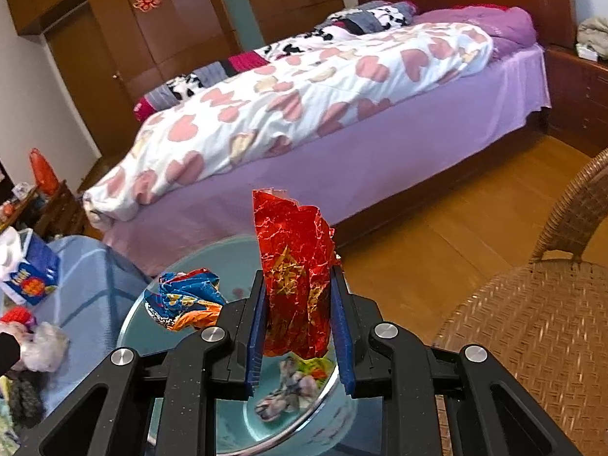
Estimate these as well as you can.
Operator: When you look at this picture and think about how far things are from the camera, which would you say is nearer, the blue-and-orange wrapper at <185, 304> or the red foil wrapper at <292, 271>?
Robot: The red foil wrapper
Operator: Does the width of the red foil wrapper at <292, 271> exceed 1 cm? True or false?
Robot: True
